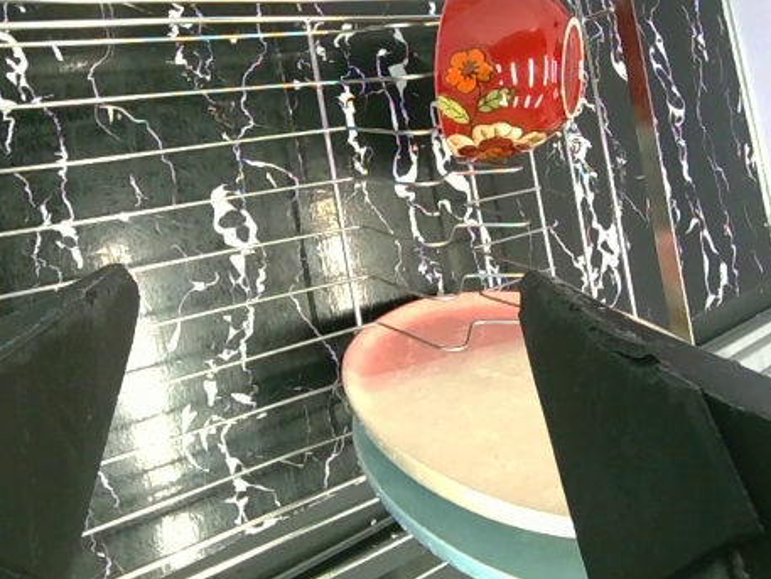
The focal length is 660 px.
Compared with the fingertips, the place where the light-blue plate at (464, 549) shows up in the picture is lower.
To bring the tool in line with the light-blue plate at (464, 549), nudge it right.
